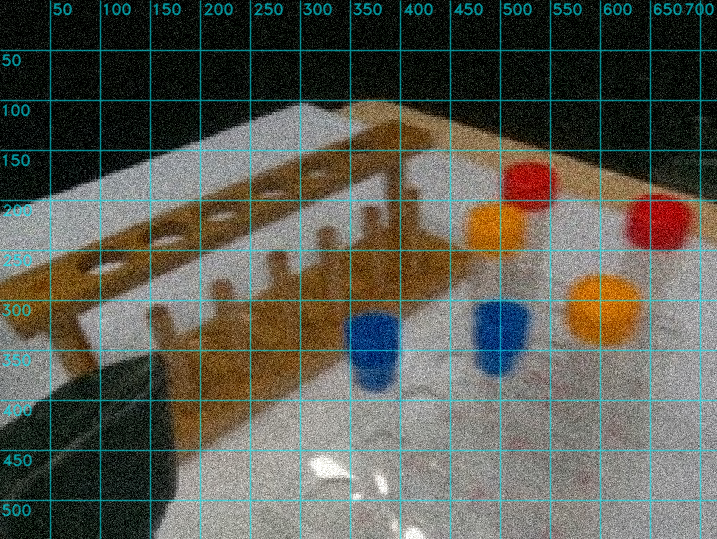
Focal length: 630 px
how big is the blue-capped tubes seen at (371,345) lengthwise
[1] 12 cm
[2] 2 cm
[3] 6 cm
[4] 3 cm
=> 3
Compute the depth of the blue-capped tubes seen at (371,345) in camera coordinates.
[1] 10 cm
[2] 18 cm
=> 2
